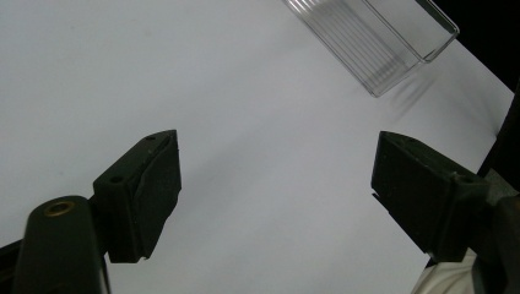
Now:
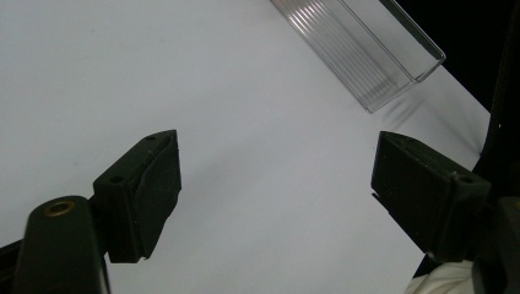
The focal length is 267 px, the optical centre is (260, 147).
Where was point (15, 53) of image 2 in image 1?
out of view
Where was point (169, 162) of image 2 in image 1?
on the gripper
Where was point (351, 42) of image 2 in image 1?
[355, 20]
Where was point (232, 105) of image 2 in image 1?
[226, 98]
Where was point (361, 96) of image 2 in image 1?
[365, 79]
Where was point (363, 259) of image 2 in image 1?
[369, 252]
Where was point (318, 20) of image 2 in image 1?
out of view
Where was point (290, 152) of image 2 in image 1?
[289, 144]
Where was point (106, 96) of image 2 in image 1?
[93, 96]
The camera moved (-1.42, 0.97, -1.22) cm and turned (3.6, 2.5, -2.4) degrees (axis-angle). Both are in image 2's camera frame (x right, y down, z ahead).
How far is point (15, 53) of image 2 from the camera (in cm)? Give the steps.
In image 1: out of view, so can't triangulate
Depth by eye ≈ 22.3 cm
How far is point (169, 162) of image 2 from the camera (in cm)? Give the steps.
In image 1: it moves with the camera, so can't triangulate
Depth by eye ≈ 9.3 cm
